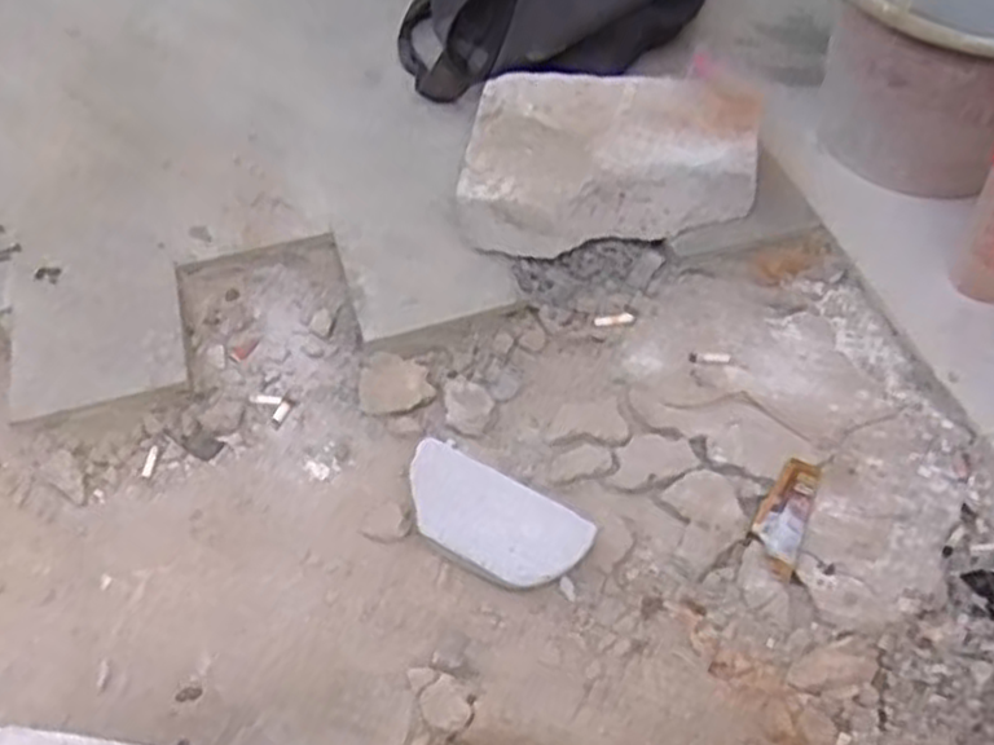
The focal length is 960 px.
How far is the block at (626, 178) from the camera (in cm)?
94.8
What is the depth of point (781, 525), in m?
0.753
